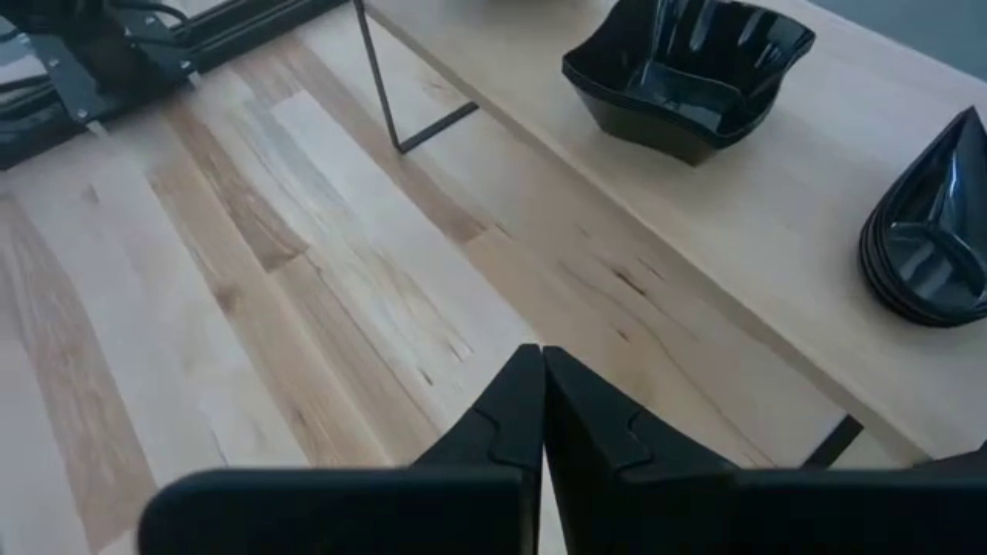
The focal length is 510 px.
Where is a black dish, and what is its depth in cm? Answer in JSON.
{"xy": [676, 70], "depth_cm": 26.8}
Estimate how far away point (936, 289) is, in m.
0.189
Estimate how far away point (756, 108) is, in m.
0.228
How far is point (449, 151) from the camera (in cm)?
46.2
